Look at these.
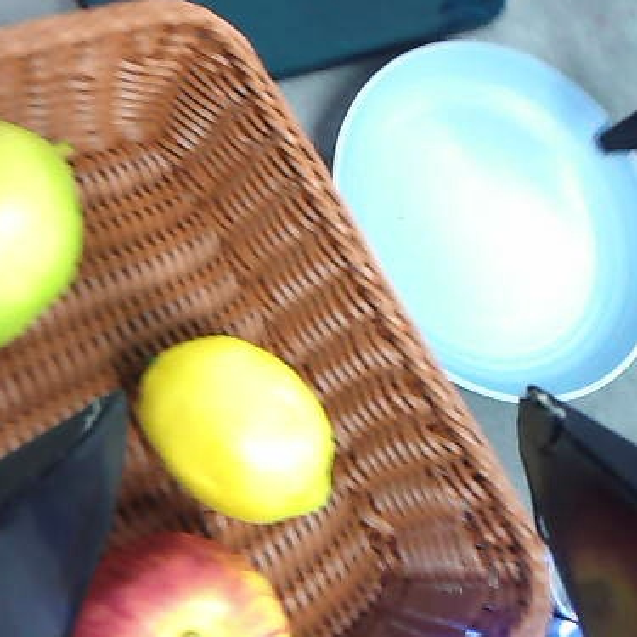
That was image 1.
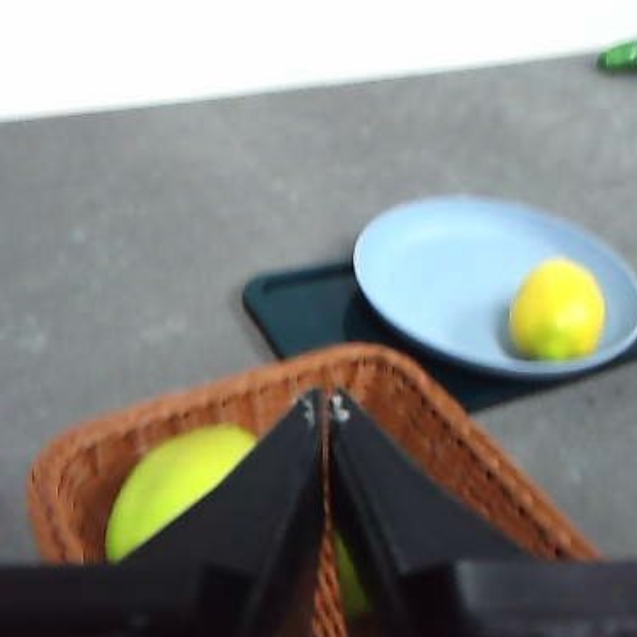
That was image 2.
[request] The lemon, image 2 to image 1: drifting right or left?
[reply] Left
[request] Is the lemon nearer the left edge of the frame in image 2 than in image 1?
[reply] No
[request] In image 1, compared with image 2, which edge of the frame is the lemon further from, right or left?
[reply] Right
